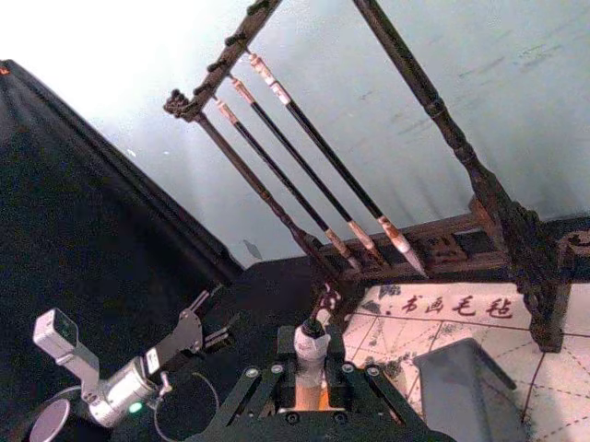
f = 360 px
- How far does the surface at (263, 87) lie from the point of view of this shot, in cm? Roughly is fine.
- 50 cm, roughly.
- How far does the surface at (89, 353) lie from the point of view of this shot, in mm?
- The surface at (89, 353) sits about 446 mm away.
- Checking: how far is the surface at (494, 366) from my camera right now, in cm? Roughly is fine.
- Close to 26 cm.
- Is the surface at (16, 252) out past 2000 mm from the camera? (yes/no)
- No
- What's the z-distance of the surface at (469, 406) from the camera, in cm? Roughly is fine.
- Approximately 22 cm.
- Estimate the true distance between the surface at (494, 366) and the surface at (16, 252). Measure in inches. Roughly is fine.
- About 40 in apart.
